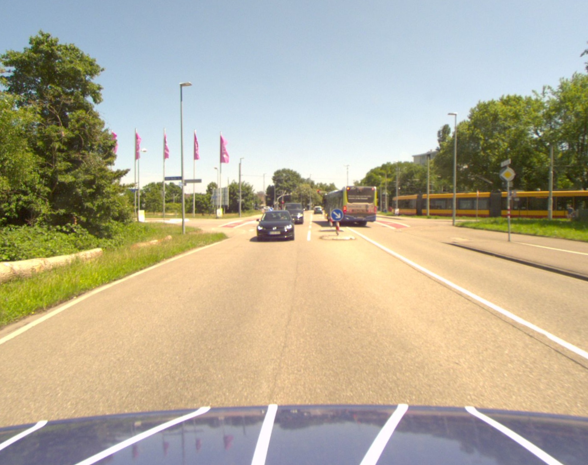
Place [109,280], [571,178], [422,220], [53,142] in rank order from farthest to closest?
1. [571,178]
2. [422,220]
3. [53,142]
4. [109,280]

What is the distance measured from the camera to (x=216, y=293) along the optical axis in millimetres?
7667

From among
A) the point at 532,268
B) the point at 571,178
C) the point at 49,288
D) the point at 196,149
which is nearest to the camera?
the point at 49,288

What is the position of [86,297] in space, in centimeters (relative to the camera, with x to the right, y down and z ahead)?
(-398, 123, 720)

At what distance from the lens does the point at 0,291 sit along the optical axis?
23.5 feet

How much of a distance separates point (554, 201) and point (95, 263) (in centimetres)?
4763

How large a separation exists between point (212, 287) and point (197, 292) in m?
0.53

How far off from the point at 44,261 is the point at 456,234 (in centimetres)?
1999

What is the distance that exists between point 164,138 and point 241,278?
46205mm

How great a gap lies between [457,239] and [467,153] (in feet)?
160

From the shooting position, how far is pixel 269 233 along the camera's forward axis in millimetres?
17609

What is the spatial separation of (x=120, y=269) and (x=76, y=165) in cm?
1093

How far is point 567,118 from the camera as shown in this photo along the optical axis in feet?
175

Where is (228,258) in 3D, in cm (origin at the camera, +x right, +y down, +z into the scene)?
(-226, 85, 1294)

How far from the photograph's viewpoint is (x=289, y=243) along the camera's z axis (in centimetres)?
1747

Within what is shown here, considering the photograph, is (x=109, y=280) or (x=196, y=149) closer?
(x=109, y=280)

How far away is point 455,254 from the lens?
1415 centimetres

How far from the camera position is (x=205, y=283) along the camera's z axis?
869 centimetres

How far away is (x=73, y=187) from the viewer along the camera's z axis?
50.7 feet

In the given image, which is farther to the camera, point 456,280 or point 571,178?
point 571,178

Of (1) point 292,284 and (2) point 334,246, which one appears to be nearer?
(1) point 292,284

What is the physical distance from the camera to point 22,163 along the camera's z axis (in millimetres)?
11656

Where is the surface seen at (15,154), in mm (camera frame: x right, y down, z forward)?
(-9108, -2531, 11911)
